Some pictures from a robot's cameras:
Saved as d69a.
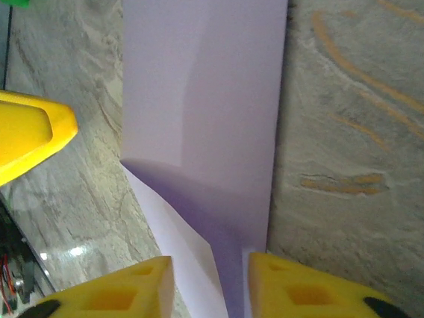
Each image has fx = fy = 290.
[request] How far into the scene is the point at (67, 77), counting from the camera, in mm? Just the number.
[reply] 206
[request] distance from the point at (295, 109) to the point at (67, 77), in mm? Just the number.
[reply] 178
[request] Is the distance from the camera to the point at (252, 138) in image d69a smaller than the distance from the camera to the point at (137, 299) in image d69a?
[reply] Nope
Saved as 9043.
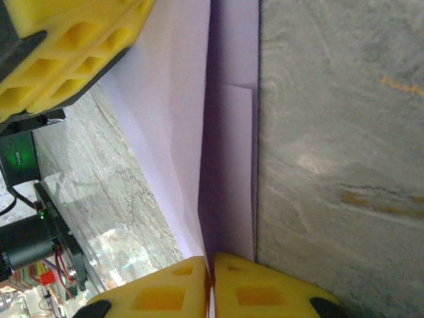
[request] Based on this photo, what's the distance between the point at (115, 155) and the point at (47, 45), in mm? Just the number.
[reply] 89
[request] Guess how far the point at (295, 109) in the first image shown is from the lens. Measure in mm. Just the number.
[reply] 92
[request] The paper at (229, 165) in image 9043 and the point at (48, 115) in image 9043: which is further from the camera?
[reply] point at (48, 115) in image 9043
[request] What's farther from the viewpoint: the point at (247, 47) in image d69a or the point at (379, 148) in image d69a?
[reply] point at (247, 47) in image d69a
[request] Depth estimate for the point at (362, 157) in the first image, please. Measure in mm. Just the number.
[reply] 80
